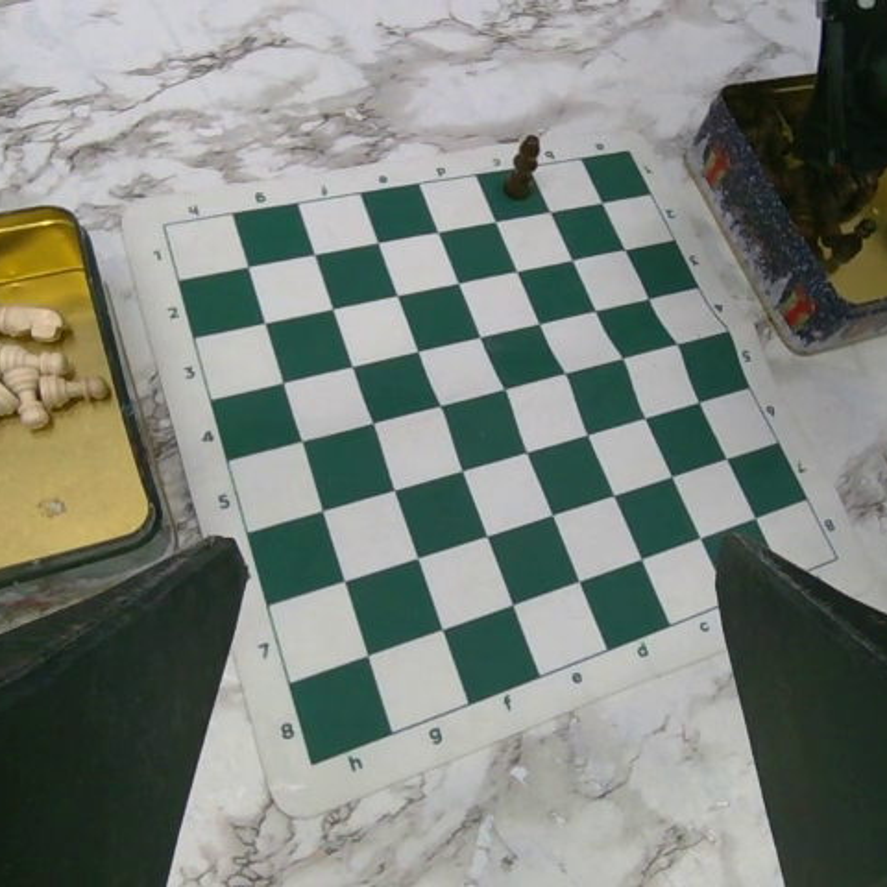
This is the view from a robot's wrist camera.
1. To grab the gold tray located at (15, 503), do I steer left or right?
left
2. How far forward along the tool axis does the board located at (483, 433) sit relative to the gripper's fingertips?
20.3 centimeters
